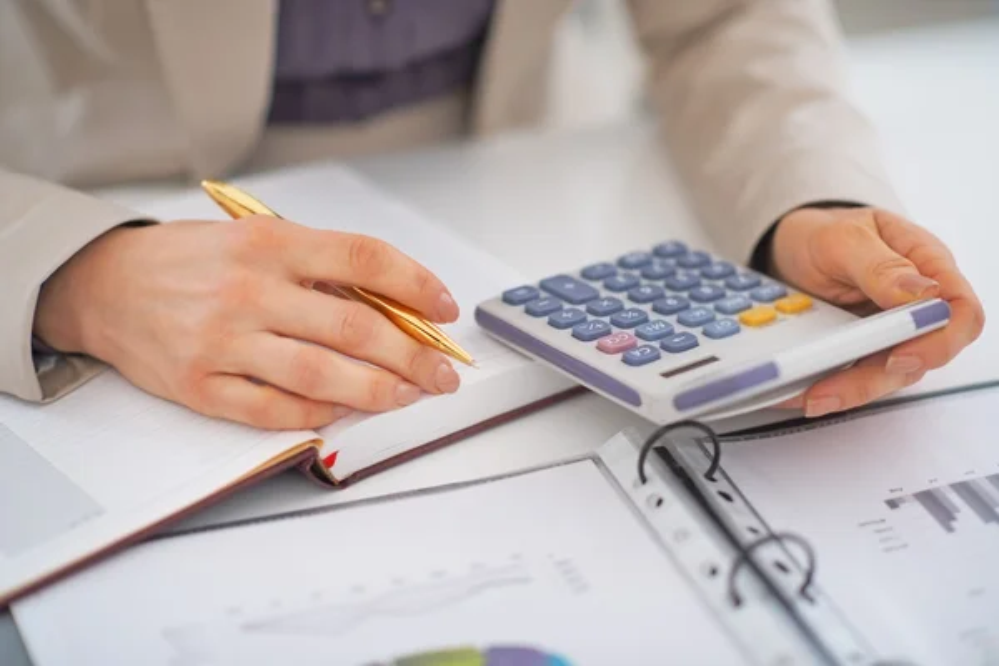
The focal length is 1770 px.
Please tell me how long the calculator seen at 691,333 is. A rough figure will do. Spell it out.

One hundred seventy-six millimetres

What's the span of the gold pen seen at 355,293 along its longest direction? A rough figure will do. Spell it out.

One hundred twenty-four millimetres

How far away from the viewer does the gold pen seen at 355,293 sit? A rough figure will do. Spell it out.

Six hundred seventy-eight millimetres

